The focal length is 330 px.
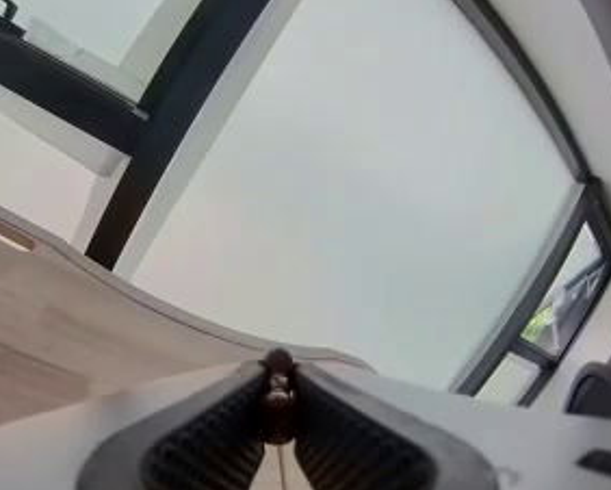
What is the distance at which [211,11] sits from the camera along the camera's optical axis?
0.550m

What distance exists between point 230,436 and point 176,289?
2.802 ft

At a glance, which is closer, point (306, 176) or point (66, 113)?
point (66, 113)

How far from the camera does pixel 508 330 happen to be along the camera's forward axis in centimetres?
146.8

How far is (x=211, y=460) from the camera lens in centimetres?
7.2

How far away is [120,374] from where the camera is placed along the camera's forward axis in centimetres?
27.5

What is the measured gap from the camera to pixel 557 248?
1387 millimetres

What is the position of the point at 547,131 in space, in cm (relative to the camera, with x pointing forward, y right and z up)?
(117.5, 102.9, 44.8)

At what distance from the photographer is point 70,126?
58.4 centimetres

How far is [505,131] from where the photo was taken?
108.7 centimetres

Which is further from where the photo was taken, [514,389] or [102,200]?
[514,389]

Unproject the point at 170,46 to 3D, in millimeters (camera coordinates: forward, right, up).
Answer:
(625, -306, 451)

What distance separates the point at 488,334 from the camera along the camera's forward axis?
1.507m

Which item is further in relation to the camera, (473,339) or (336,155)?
(473,339)

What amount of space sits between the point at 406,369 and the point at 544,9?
1384mm

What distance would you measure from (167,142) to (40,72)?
0.329 m

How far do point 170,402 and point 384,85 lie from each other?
95.9cm
